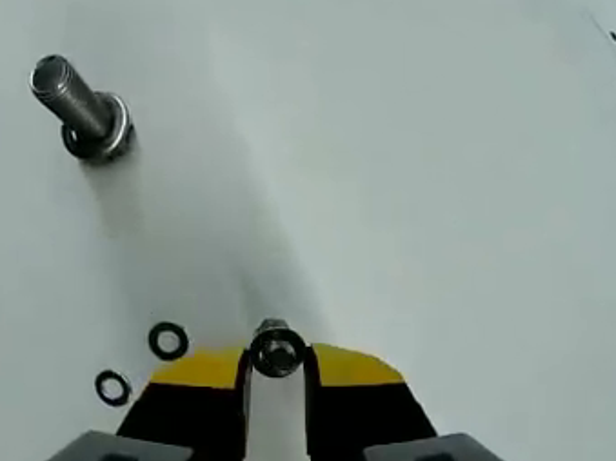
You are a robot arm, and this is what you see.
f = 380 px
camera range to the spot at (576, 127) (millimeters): 215
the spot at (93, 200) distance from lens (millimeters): 171
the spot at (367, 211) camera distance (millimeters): 187
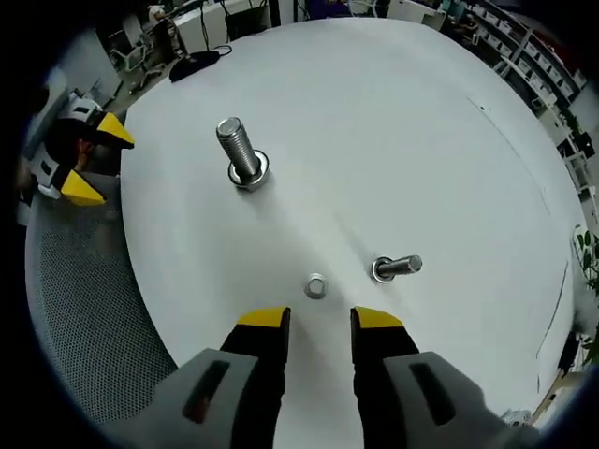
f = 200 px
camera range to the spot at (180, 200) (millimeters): 168
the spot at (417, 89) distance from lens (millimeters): 223
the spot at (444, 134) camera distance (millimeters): 195
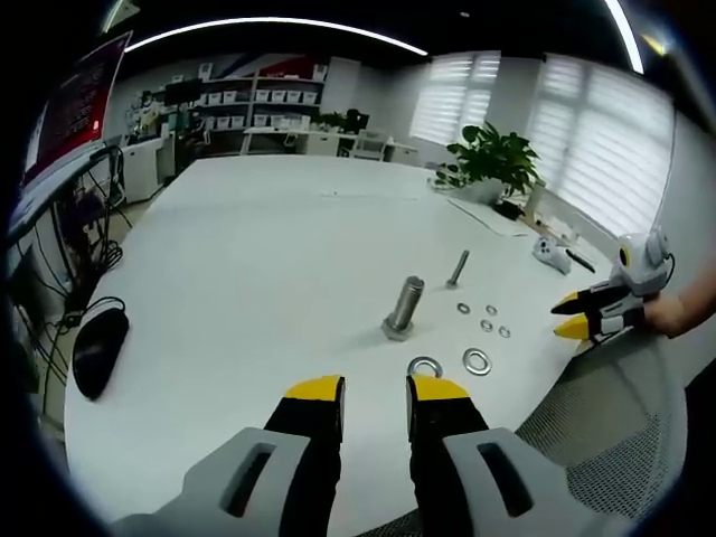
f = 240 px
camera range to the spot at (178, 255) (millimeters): 261
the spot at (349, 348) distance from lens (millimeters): 218
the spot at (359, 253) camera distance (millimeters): 360
